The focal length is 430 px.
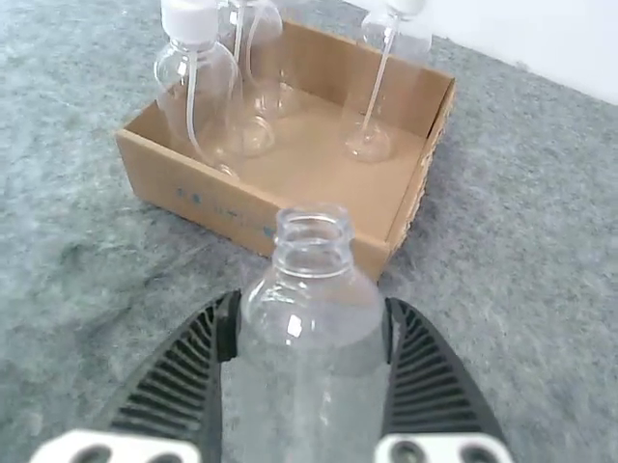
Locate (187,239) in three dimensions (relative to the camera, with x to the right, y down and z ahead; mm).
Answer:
(-83, 5, 278)

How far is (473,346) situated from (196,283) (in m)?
0.171

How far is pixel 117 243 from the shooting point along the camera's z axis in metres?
0.271

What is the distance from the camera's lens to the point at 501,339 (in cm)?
26.9

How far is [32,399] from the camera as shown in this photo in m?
0.211

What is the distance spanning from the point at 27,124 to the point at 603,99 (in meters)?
0.517

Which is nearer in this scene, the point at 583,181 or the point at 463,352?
the point at 463,352

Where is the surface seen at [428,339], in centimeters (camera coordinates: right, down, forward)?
(2.8, 2.7, 11.1)

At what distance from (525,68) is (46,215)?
1.458ft

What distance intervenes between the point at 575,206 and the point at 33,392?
383 mm

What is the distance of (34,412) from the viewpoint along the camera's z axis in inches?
8.16

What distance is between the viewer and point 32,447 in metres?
0.197

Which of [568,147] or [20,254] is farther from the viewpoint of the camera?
[568,147]

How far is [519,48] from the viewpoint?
1.420ft

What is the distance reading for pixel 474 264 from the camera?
0.985ft

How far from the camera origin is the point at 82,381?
0.715ft

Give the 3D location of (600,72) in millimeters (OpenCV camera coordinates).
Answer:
(270, -153, 417)

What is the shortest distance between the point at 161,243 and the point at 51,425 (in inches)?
4.46

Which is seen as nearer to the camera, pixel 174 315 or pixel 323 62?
pixel 174 315

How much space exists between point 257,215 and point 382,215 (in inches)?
4.30

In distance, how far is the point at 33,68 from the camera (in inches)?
14.62
